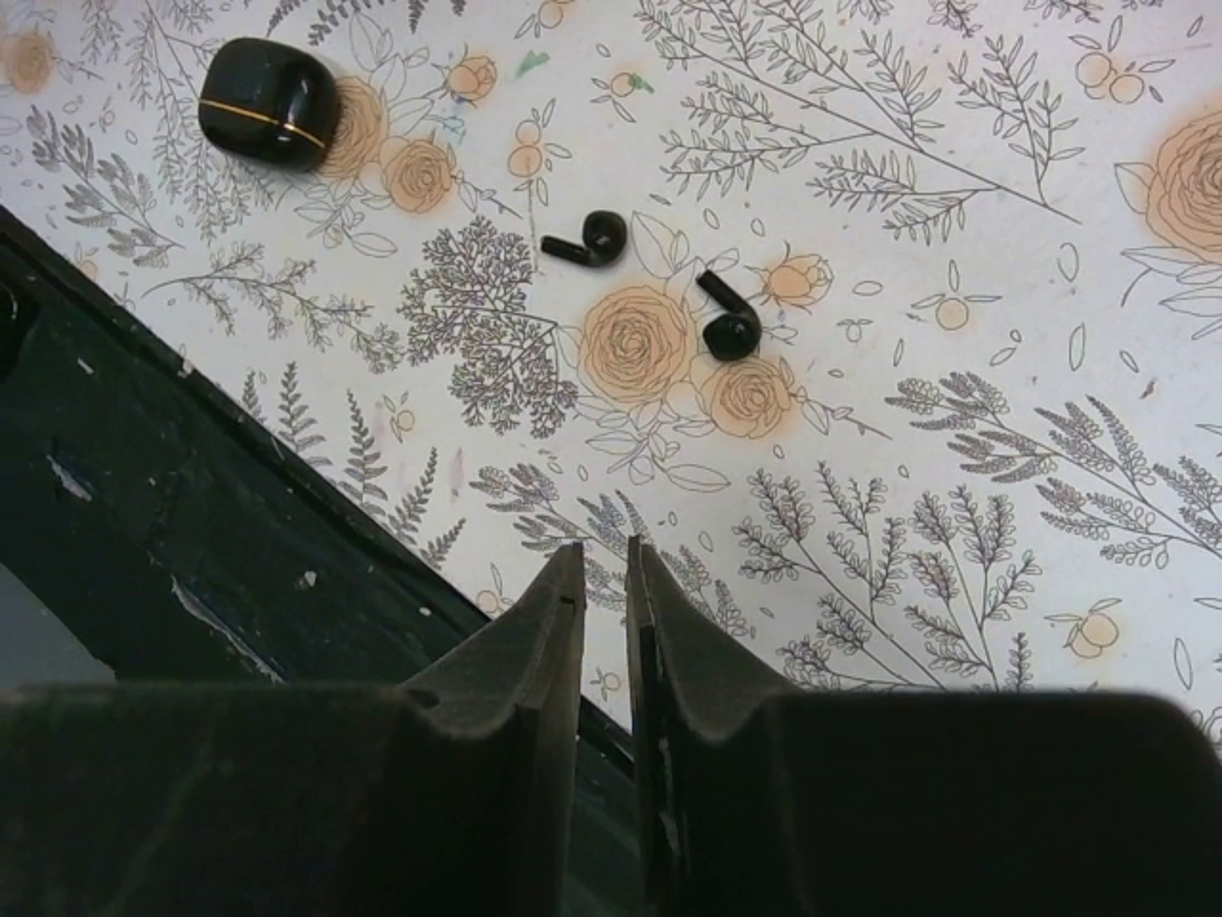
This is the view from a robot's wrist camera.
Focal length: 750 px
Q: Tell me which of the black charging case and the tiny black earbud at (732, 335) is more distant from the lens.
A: The black charging case lies farther out.
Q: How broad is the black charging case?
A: Probably around 51 millimeters.
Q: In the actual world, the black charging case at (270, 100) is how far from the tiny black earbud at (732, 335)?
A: roughly 188 millimeters
